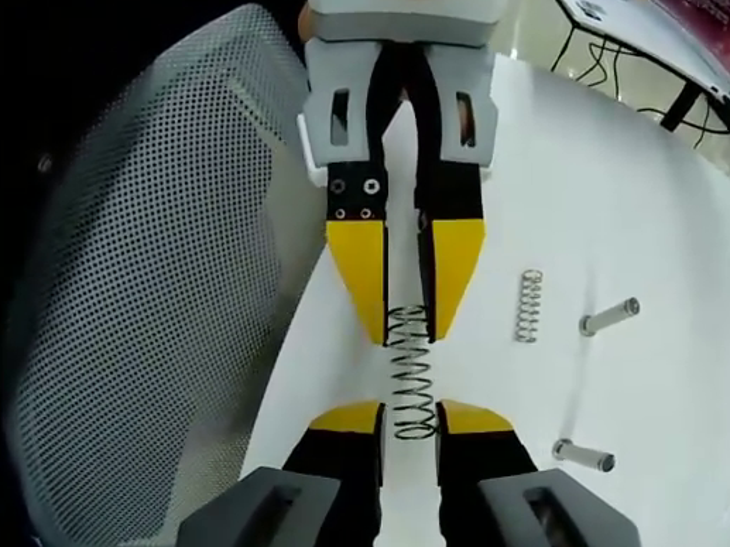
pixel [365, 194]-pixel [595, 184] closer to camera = pixel [365, 194]
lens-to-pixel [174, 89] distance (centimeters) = 12.6
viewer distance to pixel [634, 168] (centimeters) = 22.7
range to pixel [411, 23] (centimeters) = 8.4
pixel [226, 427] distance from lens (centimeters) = 20.0
